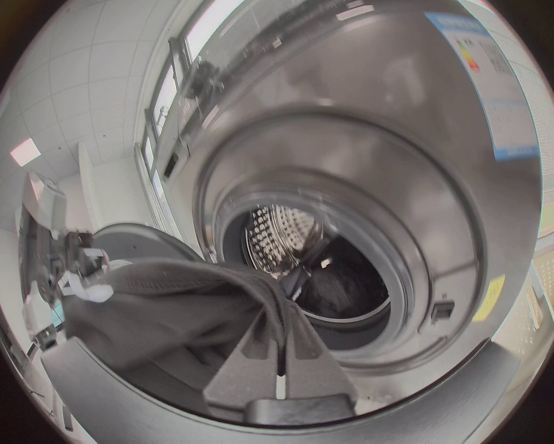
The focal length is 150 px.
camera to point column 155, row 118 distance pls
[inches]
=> 69.7
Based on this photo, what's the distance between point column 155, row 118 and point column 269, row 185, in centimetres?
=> 310.3
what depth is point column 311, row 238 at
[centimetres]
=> 50.8
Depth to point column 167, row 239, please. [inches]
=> 10.8
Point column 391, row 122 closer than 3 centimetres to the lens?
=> no
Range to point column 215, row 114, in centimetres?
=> 14.1
